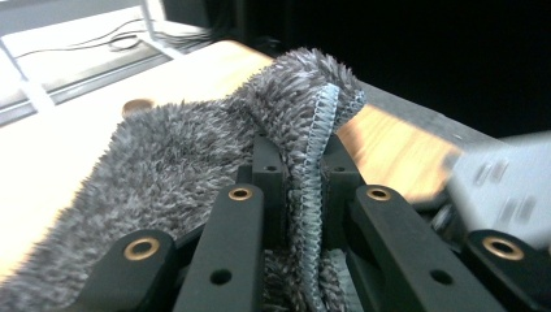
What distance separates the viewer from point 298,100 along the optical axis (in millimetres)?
101

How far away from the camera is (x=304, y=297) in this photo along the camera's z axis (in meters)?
0.08

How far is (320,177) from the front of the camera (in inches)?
3.55

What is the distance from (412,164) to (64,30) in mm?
2302

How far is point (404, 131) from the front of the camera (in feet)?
1.32

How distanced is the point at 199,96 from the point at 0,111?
1.53 meters

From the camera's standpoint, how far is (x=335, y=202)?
0.08m

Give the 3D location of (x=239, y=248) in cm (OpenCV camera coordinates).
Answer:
(-0.7, 1.9, 5.8)

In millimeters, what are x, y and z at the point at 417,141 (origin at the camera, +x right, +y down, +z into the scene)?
(198, -21, 392)

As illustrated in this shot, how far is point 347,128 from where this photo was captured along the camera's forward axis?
15.93 inches

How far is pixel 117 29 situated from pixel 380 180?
2290mm

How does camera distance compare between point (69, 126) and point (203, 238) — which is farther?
point (69, 126)

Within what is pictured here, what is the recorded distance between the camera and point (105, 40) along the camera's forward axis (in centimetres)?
191.7

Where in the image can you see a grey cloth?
(189, 156)

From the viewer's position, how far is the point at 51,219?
28.6 cm

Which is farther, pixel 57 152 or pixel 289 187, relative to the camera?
pixel 57 152

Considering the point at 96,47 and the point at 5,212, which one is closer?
the point at 5,212

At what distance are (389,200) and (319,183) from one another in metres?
0.02
